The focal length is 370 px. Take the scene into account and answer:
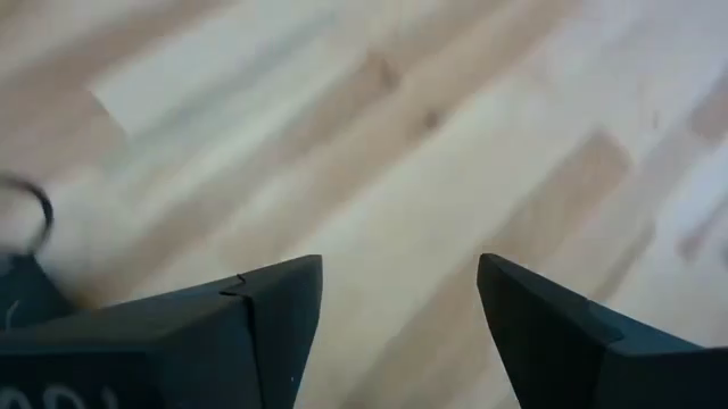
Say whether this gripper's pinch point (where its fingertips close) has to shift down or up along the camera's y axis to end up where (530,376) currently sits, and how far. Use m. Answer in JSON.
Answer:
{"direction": "down", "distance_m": 0.018}

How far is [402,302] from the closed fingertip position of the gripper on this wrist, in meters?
0.159

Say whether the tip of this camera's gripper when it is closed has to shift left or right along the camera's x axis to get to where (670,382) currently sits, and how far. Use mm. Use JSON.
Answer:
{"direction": "right", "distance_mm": 29}

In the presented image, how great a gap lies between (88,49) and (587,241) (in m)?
0.395

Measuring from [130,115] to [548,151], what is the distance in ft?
1.035

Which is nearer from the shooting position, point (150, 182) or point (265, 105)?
point (150, 182)

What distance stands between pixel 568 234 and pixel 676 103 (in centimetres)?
17.6

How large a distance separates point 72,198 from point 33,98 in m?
0.072

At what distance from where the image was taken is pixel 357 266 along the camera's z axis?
0.849 ft

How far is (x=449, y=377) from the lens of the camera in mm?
258

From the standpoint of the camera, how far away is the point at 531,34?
0.319 meters

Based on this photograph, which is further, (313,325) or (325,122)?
(325,122)

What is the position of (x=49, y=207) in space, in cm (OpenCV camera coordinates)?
(-20.1, -0.1, 23.0)

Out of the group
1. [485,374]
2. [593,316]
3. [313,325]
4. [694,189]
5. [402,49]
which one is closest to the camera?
[593,316]

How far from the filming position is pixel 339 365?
0.246 meters

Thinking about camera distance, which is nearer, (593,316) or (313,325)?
(593,316)

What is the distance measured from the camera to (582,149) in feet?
1.013

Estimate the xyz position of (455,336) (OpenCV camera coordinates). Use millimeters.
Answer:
(63, 92, 263)

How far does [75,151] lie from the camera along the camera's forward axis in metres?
0.238

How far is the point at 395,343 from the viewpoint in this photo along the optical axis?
25.4 cm

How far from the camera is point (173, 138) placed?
0.821 feet

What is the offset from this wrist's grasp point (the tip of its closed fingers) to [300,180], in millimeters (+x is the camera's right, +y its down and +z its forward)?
(-57, -39, 152)

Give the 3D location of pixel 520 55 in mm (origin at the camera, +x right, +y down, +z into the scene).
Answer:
(130, -131, 313)

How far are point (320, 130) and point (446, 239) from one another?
123mm

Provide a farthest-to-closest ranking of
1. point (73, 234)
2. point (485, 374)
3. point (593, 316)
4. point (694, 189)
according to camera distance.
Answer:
point (694, 189), point (485, 374), point (73, 234), point (593, 316)

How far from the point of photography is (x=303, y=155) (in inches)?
10.42

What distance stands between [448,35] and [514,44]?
0.060m
